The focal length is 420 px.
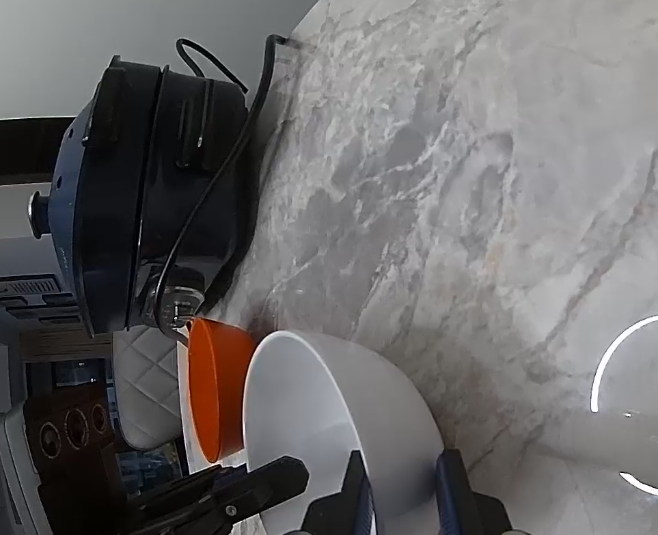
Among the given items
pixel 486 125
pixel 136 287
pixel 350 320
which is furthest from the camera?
pixel 136 287

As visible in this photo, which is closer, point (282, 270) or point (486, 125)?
point (486, 125)

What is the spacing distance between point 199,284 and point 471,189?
29.2cm

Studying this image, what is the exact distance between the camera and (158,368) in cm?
104.2

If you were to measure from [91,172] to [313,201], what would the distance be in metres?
0.171

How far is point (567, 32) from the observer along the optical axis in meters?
0.116

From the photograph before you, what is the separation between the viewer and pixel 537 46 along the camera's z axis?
0.421ft

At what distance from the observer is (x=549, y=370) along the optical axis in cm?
11.5

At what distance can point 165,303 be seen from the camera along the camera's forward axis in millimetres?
379

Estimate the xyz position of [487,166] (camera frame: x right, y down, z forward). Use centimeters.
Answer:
(5.7, -4.0, 14.7)

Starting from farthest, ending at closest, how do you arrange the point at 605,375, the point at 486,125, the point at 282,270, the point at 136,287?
the point at 136,287 → the point at 282,270 → the point at 486,125 → the point at 605,375

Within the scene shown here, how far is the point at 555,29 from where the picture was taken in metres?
0.121

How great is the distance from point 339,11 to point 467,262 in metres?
0.233

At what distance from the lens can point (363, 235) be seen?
0.215 metres

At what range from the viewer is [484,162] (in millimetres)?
148

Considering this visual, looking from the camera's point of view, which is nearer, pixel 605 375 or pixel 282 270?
pixel 605 375

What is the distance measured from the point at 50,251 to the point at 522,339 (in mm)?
2445

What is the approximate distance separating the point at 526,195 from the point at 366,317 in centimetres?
10.4

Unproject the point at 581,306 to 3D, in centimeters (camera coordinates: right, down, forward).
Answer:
(7.5, 0.9, 10.8)

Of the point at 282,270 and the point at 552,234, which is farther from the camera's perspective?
the point at 282,270

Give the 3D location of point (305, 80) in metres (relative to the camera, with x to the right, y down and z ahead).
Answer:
(-0.023, -0.147, 0.305)

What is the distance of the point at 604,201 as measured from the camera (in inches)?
4.11

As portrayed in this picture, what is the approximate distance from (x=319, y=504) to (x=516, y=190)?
0.117m
